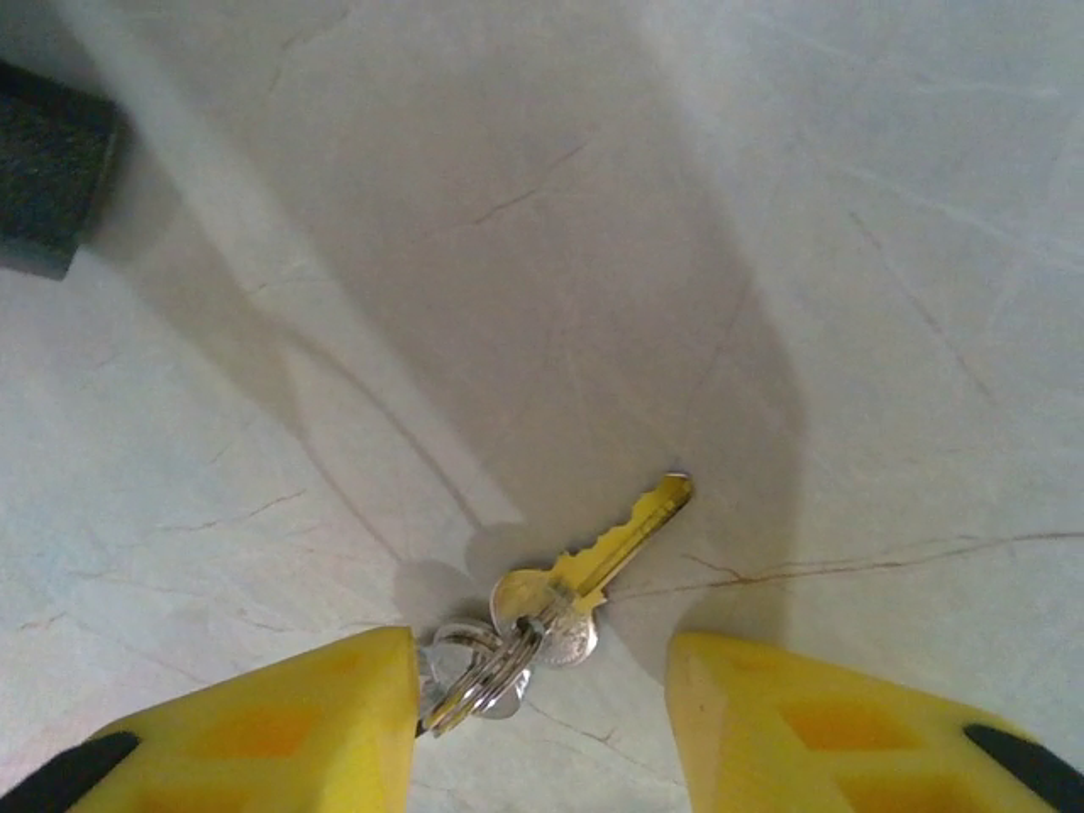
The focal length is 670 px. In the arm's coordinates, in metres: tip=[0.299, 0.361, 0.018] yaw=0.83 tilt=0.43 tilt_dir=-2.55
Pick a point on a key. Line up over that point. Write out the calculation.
Key: pixel (597, 566)
Going straight down, the gripper lands at: (559, 635)
Gap right in the image ≈ 0.006 m
Gap up in the image ≈ 0.013 m
Image right, in the arm's axes = (cos(yaw), sin(yaw)) = (cos(0.83), sin(0.83)) = (0.675, 0.738)
Image up, in the arm's axes = (-sin(yaw), cos(yaw)) = (-0.738, 0.675)
Move = gap right × image right + gap up × image up = 0.006 × (0.675, 0.738) + 0.013 × (-0.738, 0.675) = (-0.006, 0.013) m
New position = tip + move = (0.299, 0.361) + (-0.006, 0.013) = (0.293, 0.374) m
Length of the move = √((-0.006)² + 0.013²) = 0.014 m
Lined up before the move (within 0.02 m)? 0.014 < 0.02, so yes
